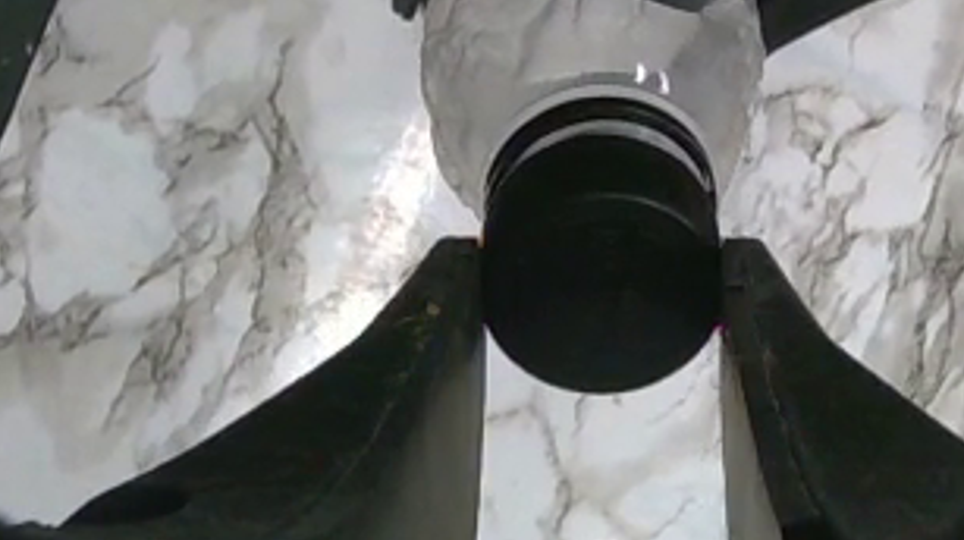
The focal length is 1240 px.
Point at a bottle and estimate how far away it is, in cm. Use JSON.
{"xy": [591, 105], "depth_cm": 15.7}
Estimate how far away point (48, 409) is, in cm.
35.5
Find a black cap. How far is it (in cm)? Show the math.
Location: (598, 230)
Opposite edges: (602, 102), (602, 390)
Span in pixels = 390 - 102 = 288 px
Real span ≈ 3.5 cm
Distance = focal length · real span / span in pixels = 1240 · 3.5 / 288 = 15.1 cm
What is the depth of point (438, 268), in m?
0.132
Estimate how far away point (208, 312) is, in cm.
36.2
